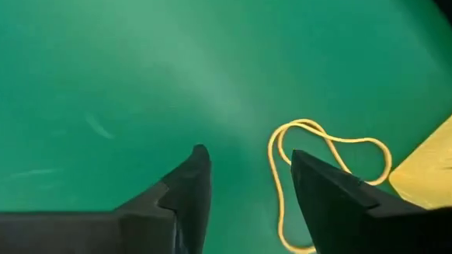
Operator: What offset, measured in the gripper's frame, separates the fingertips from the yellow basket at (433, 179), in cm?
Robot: Right by 9 cm; down by 2 cm; forward by 1 cm
